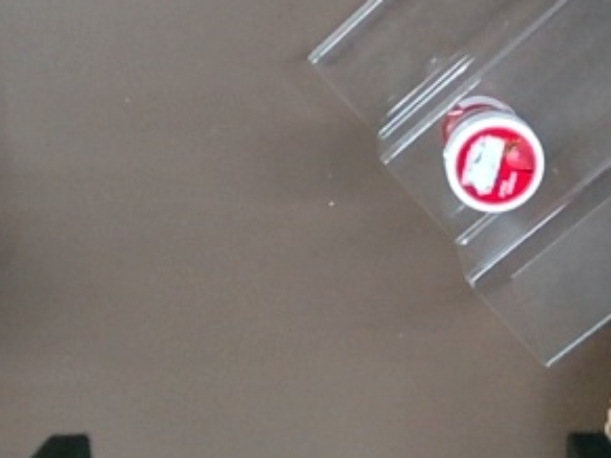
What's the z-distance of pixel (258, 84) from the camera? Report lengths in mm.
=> About 610 millimetres
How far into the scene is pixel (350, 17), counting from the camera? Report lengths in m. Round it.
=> About 0.58 metres
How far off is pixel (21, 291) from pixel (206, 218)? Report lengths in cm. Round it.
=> About 16 centimetres
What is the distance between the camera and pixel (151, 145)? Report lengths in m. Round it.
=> About 0.63 metres
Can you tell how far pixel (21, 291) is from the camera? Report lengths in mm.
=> About 690 millimetres
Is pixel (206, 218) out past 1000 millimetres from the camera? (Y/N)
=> N
